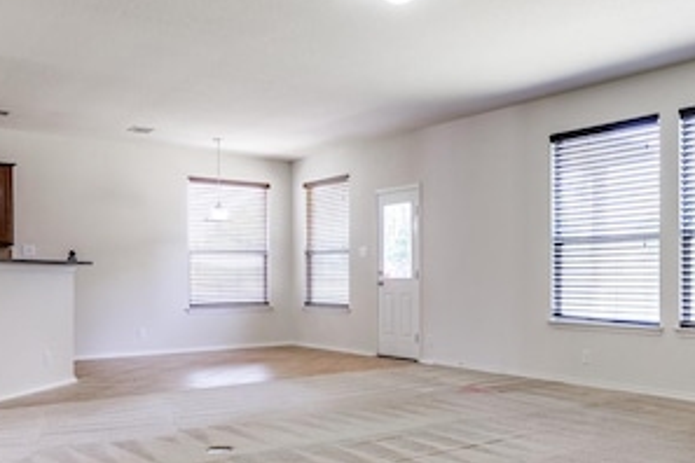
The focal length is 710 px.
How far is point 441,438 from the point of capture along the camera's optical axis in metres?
4.40

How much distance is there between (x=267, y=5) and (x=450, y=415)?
3141mm

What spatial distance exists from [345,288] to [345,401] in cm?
422

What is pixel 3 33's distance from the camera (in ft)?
18.8

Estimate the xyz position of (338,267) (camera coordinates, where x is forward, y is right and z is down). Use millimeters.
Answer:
(10217, -82, 541)

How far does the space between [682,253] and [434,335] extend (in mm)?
3391

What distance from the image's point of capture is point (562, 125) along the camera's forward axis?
6780mm

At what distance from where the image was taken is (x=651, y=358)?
577 centimetres

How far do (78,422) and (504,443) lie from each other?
306 cm

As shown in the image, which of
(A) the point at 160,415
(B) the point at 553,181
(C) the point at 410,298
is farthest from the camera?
(C) the point at 410,298

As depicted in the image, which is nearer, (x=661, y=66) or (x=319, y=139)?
(x=661, y=66)

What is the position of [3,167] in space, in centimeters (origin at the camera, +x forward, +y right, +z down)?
(895, -389, -71)

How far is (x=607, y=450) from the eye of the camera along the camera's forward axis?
3.94m

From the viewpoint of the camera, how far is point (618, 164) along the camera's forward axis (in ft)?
20.4

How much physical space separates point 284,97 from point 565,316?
357cm

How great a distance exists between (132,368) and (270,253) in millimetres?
3096

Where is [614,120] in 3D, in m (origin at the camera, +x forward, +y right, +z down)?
(6.22, 2.44, -1.01)

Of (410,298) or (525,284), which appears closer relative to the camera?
(525,284)

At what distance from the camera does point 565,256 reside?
6730 mm

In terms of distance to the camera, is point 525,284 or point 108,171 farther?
point 108,171

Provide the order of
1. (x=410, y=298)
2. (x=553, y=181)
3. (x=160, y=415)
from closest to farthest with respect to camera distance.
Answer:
(x=160, y=415) → (x=553, y=181) → (x=410, y=298)

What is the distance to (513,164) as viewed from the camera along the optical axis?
7.32 metres

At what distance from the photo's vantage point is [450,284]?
8.05 meters
